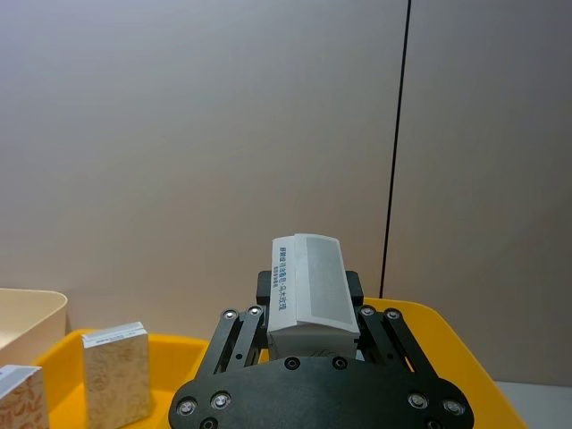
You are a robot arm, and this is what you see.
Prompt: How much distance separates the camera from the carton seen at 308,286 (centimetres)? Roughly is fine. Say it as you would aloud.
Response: Fifteen centimetres.

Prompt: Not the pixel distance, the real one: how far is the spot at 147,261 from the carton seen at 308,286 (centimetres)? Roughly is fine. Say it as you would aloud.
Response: Forty-one centimetres.

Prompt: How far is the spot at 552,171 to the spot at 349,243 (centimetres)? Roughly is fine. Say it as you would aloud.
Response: Twenty-seven centimetres.

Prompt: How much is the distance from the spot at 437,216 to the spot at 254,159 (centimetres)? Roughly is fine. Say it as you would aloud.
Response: Twenty-six centimetres.

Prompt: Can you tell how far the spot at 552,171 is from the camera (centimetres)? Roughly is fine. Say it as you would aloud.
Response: Forty-five centimetres.

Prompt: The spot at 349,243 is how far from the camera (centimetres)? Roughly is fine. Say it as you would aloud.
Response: Forty-eight centimetres.

